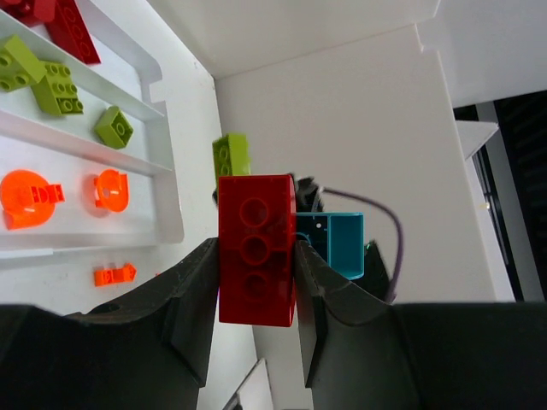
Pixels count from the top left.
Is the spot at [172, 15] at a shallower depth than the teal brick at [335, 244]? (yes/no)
No
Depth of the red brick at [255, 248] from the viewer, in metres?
0.144 m
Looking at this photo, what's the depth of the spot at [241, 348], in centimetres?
68.7 cm
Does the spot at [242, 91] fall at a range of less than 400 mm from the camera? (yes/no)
No
